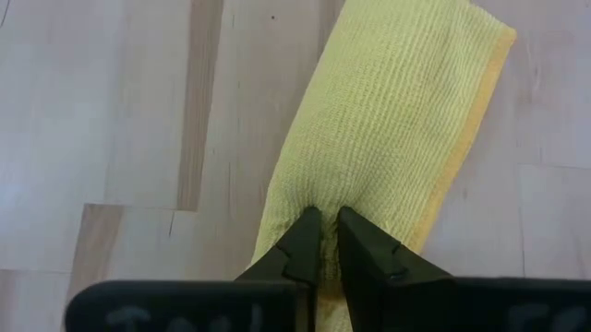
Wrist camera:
<question>Along the viewing direction, how far away is the point at (95, 79)?
A: 4.7 in
B: 1.2 in
C: 2.4 in</question>
<answer>A</answer>
<question>Along the viewing direction, how far away is the point at (164, 256)?
A: 1.4 in
B: 4.4 in
C: 2.5 in
D: 7.7 in</question>
<answer>B</answer>
<question>Along the viewing direction, how far away is the point at (509, 270)?
A: 4.6 in
B: 1.1 in
C: 2.3 in
D: 0.6 in</question>
<answer>A</answer>
<question>Along the viewing direction, how far away is the point at (465, 95)?
A: 4.7 in
B: 2.9 in</question>
<answer>A</answer>
<question>Along the viewing direction, how far away is the point at (210, 209)?
A: 8.8 in
B: 4.5 in</question>
<answer>B</answer>
<question>Along the viewing direction, how far away is the point at (548, 145)?
A: 5.0 in
B: 10.3 in
C: 7.1 in</question>
<answer>A</answer>
<question>Tell me how far into the scene the point at (288, 154) sits, measured from the camera.
A: 4.2 in
B: 18.6 in
C: 11.3 in
D: 6.9 in</question>
<answer>A</answer>
<question>How far do you reckon the point at (210, 209) is from the point at (288, 154)?
A: 5.5 in
B: 2.9 in
C: 10.8 in
D: 1.5 in</question>
<answer>D</answer>
